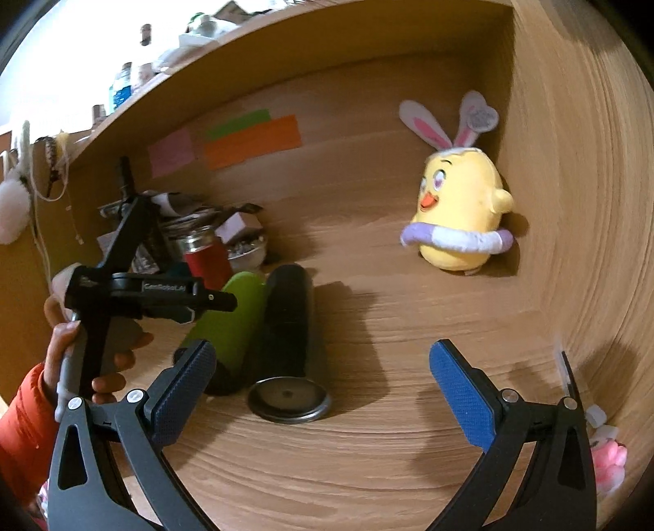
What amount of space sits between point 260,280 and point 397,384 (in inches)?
8.86

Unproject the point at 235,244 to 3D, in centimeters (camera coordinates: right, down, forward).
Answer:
(-15.7, -4.8, 43.6)

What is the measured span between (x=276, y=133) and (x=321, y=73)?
0.459ft

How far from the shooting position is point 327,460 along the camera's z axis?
0.145 metres

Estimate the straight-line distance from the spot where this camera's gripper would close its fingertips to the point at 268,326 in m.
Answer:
0.104

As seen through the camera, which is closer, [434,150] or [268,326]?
[268,326]

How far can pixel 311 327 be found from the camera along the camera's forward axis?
22.4 cm

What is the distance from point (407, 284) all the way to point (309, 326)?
180mm

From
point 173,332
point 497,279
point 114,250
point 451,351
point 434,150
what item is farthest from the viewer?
point 434,150

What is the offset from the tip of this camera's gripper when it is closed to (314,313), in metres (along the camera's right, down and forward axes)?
(-0.010, 0.007, 0.125)

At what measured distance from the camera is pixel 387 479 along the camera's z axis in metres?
0.122

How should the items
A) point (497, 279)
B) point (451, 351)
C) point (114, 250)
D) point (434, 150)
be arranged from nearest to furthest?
point (451, 351) < point (114, 250) < point (497, 279) < point (434, 150)

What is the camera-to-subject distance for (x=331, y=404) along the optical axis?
194 millimetres

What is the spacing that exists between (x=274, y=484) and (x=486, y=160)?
0.403 metres

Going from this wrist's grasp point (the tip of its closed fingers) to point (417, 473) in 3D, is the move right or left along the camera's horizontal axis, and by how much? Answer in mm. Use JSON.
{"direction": "right", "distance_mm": 63}

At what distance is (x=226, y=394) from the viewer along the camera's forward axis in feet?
0.710

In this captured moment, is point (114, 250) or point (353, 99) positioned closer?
point (114, 250)

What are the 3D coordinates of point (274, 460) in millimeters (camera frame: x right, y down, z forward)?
(-37, 144, 150)

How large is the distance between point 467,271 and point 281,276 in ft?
0.839

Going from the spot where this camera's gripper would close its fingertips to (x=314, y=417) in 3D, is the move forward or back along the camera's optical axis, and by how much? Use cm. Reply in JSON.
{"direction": "forward", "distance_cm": 5.0}

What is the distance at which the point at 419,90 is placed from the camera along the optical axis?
321 millimetres

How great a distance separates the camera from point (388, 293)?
33.0 centimetres

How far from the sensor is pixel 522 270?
26.6cm

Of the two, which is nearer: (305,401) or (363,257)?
(305,401)

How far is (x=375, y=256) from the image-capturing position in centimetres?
44.0

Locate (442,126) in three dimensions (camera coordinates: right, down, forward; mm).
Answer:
(205, -247, 344)

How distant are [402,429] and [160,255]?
1.463 feet
